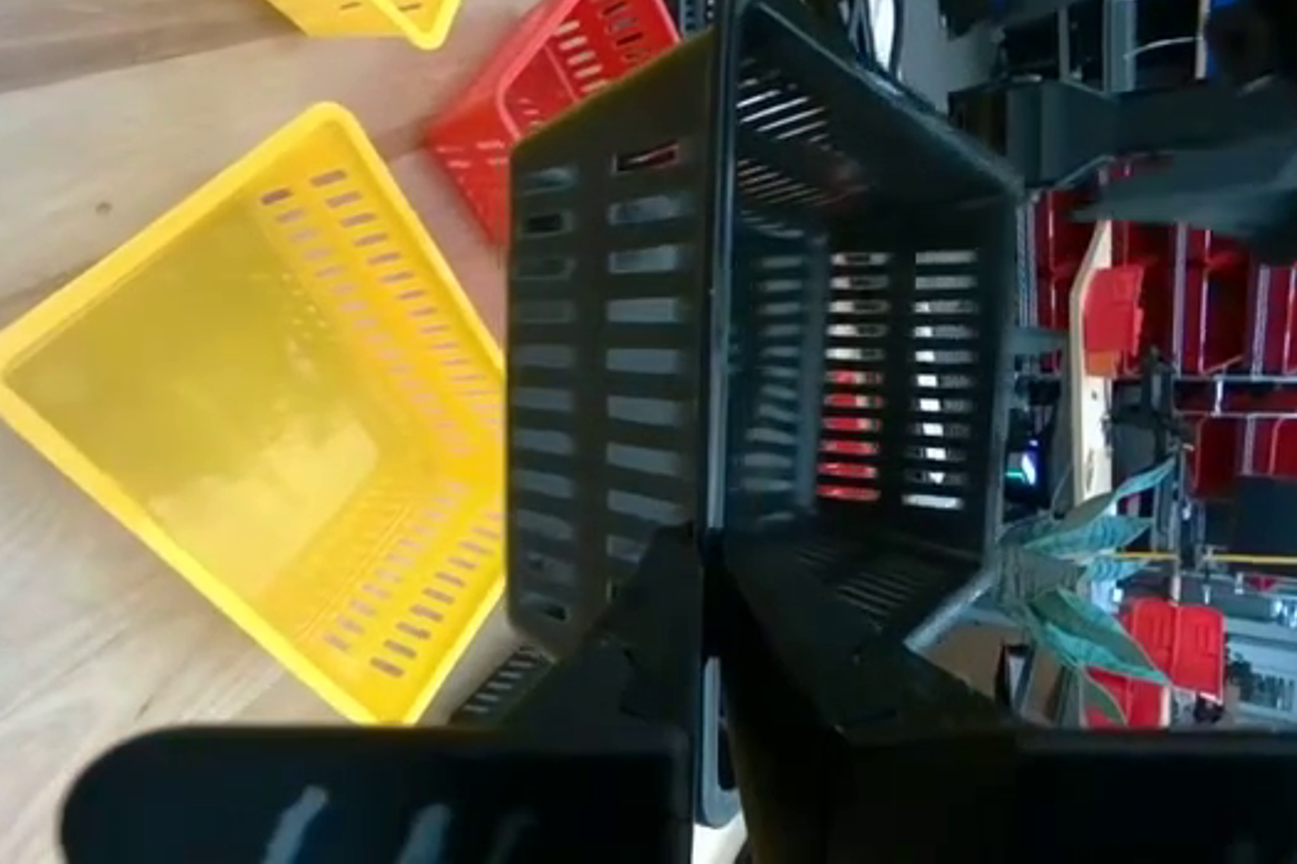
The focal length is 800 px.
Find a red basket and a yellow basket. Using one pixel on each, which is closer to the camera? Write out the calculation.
Red basket: pixel (600, 25), depth ~ 33.5 cm
Yellow basket: pixel (253, 380), depth ~ 25.0 cm
Compare the depths: 25.0 < 33.5
Closer: yellow basket
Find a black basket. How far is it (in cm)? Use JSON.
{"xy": [763, 243], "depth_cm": 21.2}
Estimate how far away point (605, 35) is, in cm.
33.8
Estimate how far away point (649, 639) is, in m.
0.07
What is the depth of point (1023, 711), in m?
3.32
